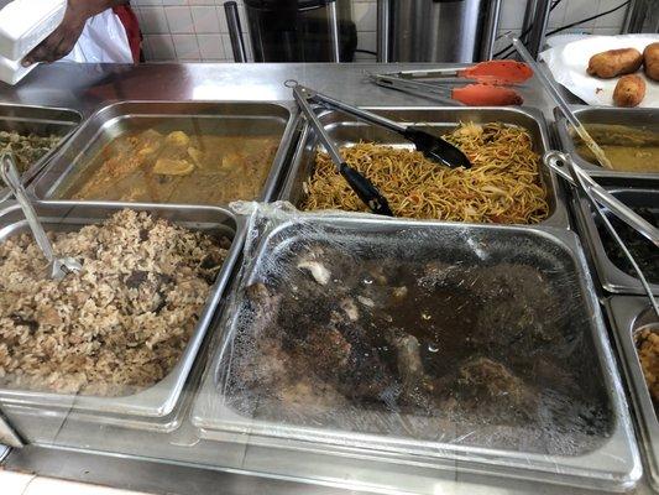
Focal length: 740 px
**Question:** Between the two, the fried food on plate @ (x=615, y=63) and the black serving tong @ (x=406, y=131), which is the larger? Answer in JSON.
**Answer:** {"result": "black serving tong"}

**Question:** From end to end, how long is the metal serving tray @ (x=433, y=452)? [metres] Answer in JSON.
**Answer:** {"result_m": 0.5}

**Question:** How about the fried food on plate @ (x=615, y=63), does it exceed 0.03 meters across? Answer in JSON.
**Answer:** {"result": true}

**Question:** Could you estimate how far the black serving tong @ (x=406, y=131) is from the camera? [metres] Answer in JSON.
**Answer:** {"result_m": 1.4}

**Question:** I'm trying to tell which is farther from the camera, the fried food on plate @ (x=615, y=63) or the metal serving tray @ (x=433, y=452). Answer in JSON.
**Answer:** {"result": "fried food on plate"}

